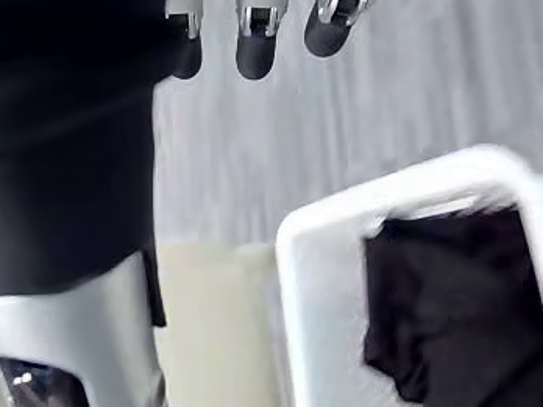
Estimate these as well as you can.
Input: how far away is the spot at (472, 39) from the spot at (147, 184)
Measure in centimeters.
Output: around 95.2 centimeters
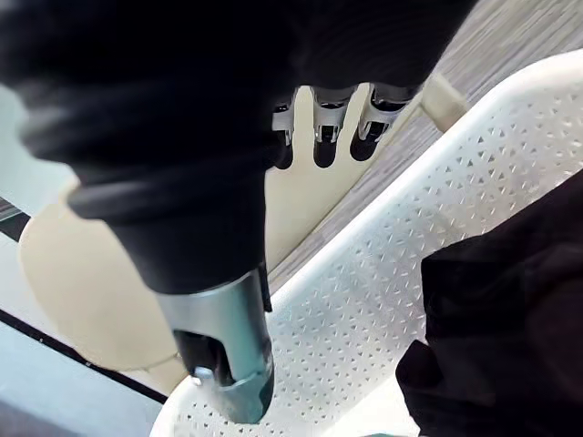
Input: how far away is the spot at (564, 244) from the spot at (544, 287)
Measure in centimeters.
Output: around 1.8 centimeters
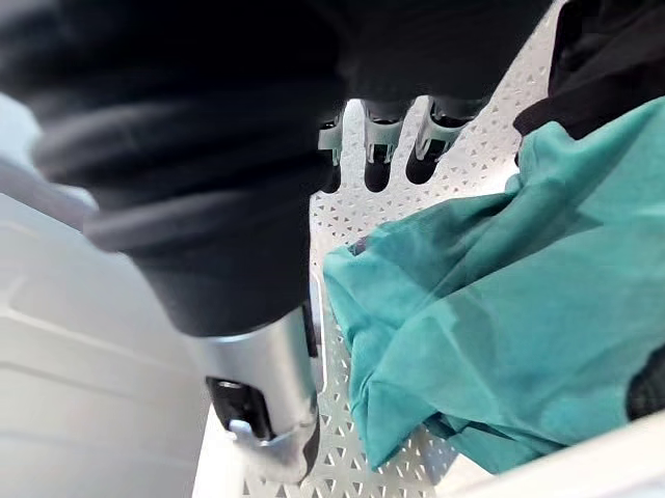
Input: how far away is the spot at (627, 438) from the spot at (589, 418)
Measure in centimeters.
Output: around 2.4 centimeters
